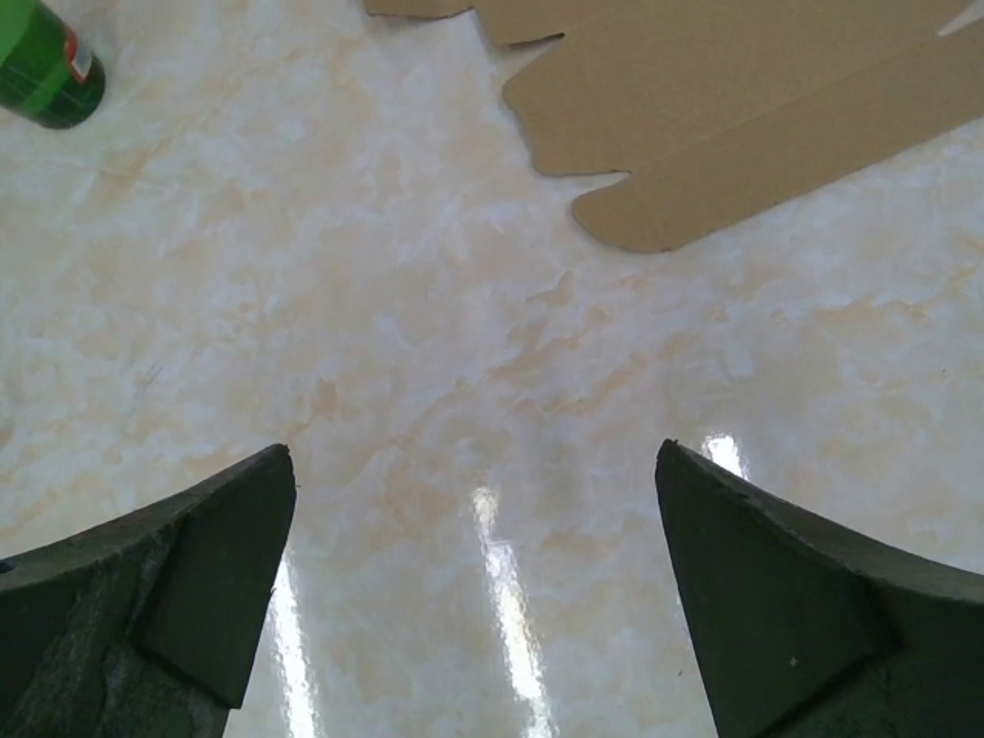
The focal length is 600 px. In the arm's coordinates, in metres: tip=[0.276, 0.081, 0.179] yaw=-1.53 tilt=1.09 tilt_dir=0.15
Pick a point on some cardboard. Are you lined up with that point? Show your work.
Cardboard: at (732, 106)
Spot straight below the gripper: (543, 479)
Offset right in the picture ≈ 0.106 m
Offset up in the picture ≈ 0.196 m
Picture right, in the arm's axes = (cos(yaw), sin(yaw)) = (cos(-1.53), sin(-1.53)) = (0.041, -0.999)
Picture up, in the arm's axes = (-sin(yaw), cos(yaw)) = (0.999, 0.041)
Move = offset right × picture right + offset up × picture up = 0.106 × (0.041, -0.999) + 0.196 × (0.999, 0.041) = (0.200, -0.098) m
Goal = tip + move = (0.276, 0.081) + (0.200, -0.098) = (0.476, -0.017) m
Distance to move = √(0.200² + (-0.098)²) = 0.223 m
Lined up (within 0.02 m)? 0.223 ≥ 0.02, so no
